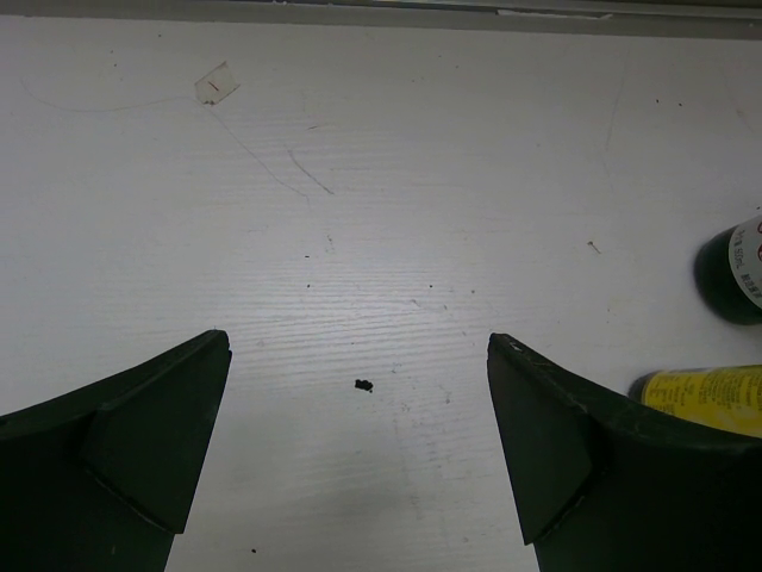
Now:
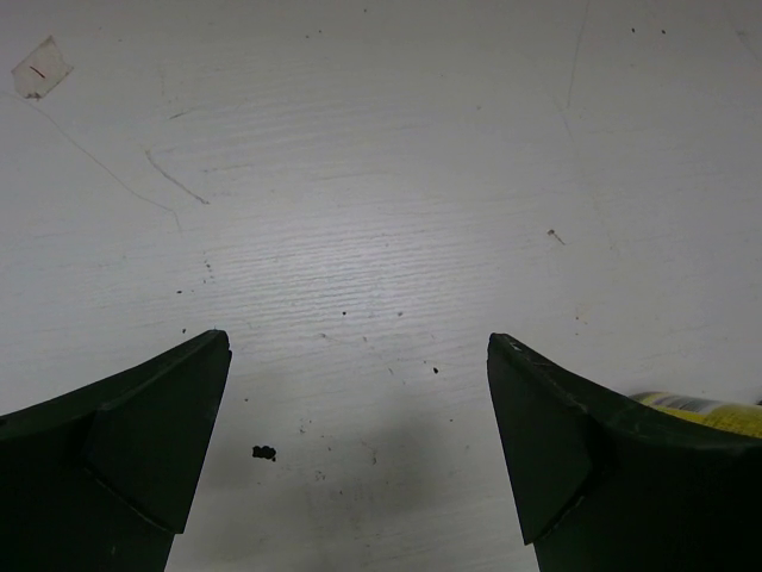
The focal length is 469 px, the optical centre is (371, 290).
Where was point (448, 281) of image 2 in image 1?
[510, 271]
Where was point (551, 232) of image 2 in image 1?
[590, 243]
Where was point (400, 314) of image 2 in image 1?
[473, 291]
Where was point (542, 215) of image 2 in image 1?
[584, 229]
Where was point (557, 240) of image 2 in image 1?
[595, 249]
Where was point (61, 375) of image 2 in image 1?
[213, 309]
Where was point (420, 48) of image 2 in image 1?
[497, 97]
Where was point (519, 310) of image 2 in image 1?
[564, 299]
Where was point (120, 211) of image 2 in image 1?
[267, 192]
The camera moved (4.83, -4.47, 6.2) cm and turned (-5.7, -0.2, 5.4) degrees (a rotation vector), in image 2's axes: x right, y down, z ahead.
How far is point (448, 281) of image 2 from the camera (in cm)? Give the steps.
In image 1: (510, 271)
Lens distortion: small
With the camera's turn undone = (510, 271) rotated by (5.7, 0.2, -5.4) degrees = (509, 211)
Parallax in y = 211 - 281 = -70 px
Pixels from centre = 211 - 290 = -79 px
Depth = (focal length × move down - pixels from centre × move ahead) / parallax = (469 × (-4.47) - (-79) × 6.2) / (-70) = (-2096.43 - (-489.8)) / (-70) = -1606.63 / (-70) = 23.0 cm
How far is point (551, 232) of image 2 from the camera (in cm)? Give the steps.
In image 1: (590, 243)
Lens distortion: small
With the camera's turn undone = (590, 243) rotated by (5.7, 0.2, -5.4) degrees = (588, 174)
Parallax in y = 174 - 232 = -58 px
Pixels from centre = 174 - 290 = -116 px
Depth = (focal length × move down - pixels from centre × move ahead) / parallax = (469 × (-4.47) - (-116) × 6.2) / (-58) = (-2096.43 - (-719.2)) / (-58) = -1377.23 / (-58) = 23.7 cm
